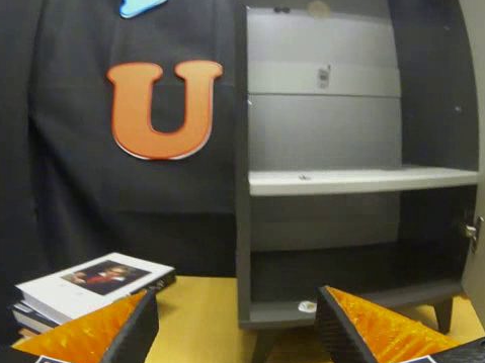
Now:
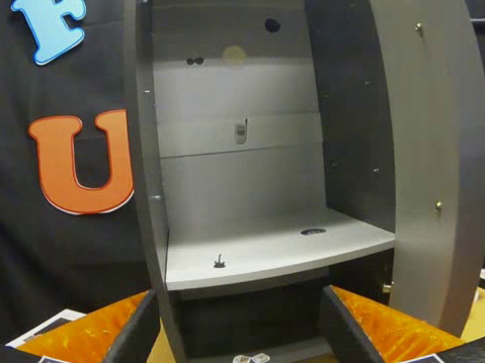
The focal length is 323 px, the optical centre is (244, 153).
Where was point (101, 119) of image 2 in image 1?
[181, 68]
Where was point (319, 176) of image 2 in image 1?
[396, 127]
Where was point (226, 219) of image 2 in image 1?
[302, 156]
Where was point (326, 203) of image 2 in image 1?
[402, 154]
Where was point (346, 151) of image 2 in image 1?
[425, 99]
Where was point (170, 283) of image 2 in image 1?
[251, 184]
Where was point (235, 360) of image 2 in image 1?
[301, 306]
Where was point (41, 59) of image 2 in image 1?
[126, 12]
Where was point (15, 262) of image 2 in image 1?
[70, 204]
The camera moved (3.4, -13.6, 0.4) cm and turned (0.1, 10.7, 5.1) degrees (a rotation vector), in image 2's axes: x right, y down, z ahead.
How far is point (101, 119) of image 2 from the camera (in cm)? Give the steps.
In image 1: (181, 68)
Lens distortion: too large to triangulate
Depth by eye: about 78.6 cm
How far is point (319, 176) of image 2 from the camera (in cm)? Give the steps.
In image 1: (396, 127)
Lens distortion: too large to triangulate
Depth by eye: about 69.6 cm
